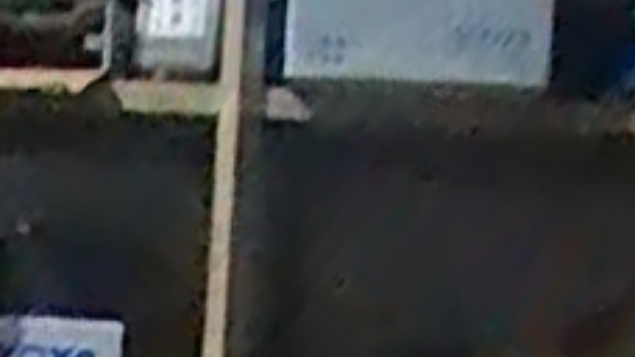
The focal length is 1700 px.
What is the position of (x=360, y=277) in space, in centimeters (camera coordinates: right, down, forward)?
(4.2, 9.7, 165.9)

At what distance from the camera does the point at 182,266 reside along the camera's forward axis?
1566mm

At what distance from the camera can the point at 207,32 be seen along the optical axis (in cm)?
161.0

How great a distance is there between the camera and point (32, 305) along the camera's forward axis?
1638mm

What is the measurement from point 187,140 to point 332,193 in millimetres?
145

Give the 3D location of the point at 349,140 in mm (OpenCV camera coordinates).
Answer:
(29, -35, 1564)

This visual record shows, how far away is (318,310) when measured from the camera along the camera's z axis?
1.71 m

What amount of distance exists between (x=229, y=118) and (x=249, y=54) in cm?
6.4

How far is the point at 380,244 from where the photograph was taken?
1631 mm

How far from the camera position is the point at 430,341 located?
1645 millimetres

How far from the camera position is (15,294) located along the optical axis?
1.67 m

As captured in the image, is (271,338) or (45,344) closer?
(45,344)

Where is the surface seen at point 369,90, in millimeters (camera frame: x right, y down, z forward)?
(46, -79, 1534)

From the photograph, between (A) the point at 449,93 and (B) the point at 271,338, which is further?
(B) the point at 271,338

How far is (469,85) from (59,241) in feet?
1.42

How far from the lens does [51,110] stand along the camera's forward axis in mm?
1658

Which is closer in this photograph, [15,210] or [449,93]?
[449,93]

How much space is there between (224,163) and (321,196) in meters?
0.10

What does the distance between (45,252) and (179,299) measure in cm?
16.8

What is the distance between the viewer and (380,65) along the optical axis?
152.9 centimetres

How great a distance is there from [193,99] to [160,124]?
0.05 metres
